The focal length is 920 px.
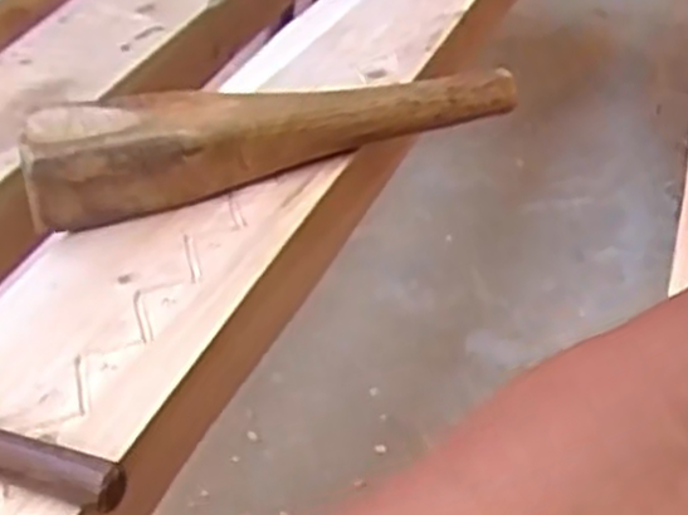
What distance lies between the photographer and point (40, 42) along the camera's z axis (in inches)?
25.81

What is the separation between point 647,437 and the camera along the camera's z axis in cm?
23.7

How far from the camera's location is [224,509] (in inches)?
41.42

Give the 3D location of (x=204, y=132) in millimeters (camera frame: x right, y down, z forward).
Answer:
(-71, -63, 464)

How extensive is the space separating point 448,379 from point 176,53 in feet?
2.33

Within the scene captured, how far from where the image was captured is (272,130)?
48.4 centimetres

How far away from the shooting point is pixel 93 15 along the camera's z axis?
702mm

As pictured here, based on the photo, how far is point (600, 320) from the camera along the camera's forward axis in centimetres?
134.6

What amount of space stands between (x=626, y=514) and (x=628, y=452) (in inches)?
0.60

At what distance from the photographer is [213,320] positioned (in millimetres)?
406

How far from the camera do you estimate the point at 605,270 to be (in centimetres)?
142.4

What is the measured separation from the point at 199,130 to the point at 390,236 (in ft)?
3.45

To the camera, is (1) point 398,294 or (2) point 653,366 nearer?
(2) point 653,366

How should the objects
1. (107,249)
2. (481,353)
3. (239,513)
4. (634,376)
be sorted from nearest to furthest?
1. (634,376)
2. (107,249)
3. (239,513)
4. (481,353)

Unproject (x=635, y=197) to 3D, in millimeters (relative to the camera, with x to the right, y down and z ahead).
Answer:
(531, -109, 1689)

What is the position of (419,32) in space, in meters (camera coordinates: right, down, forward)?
(0.056, -0.167, 0.682)

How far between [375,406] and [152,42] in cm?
73.5

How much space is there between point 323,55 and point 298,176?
6.58 inches

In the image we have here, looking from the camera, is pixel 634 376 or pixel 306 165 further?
pixel 306 165

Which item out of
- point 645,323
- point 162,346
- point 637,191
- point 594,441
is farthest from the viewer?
point 637,191

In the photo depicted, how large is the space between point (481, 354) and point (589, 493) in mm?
1070

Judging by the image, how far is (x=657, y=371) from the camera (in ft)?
0.85

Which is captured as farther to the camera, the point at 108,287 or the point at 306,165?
the point at 306,165
